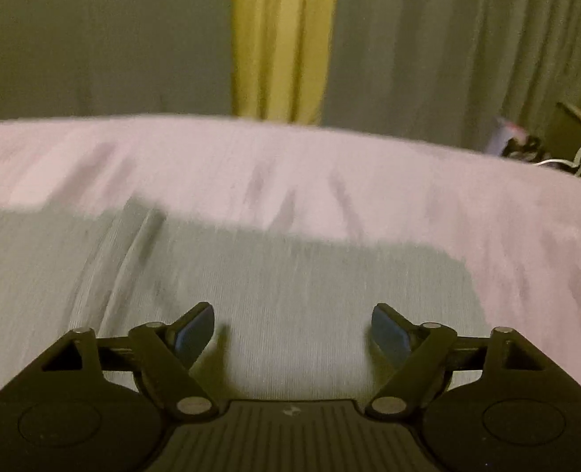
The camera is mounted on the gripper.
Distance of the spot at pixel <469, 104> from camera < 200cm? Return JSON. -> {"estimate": true}
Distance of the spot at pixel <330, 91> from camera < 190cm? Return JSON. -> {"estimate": true}
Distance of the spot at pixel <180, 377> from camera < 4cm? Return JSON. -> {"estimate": false}
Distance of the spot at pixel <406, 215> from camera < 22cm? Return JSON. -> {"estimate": false}
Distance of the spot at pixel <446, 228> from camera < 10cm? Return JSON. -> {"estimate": false}
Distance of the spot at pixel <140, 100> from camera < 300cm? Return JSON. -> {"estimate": true}
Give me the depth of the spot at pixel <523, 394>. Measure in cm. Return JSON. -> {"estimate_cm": 5.1}
